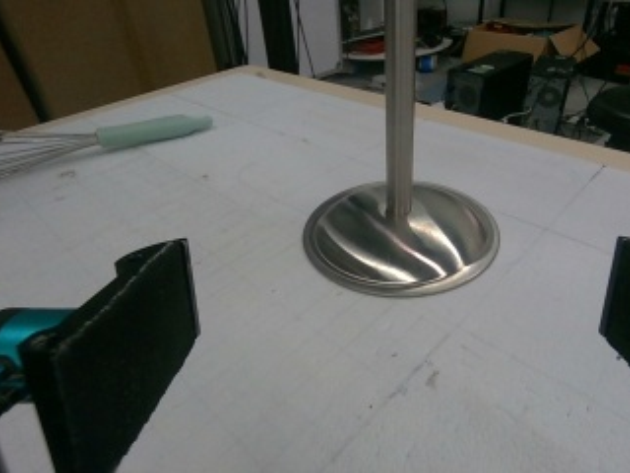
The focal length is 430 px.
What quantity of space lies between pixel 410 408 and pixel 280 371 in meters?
0.071

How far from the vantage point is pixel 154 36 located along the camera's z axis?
1.915 m

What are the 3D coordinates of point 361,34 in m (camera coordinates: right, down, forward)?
(0.328, -1.407, 2.955)

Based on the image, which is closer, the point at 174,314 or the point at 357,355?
the point at 174,314

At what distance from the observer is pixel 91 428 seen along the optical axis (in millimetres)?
64

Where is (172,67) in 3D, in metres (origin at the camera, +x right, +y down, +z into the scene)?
(-0.647, -0.771, 2.013)

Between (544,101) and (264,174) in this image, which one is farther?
(544,101)

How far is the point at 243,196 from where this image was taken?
395 mm

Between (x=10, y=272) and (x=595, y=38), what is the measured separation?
3085 millimetres

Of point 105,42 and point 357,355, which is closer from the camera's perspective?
point 357,355

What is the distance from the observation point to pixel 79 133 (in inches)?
22.77

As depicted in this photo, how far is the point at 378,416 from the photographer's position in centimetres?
20.3

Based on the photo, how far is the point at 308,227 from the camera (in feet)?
1.107

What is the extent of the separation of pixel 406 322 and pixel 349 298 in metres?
0.041

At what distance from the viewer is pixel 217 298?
0.287 metres

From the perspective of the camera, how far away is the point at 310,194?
0.384 m

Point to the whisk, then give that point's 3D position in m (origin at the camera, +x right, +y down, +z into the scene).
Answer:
(146, 131), at (-0.194, -0.122, 0.514)

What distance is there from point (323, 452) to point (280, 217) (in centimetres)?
20.3
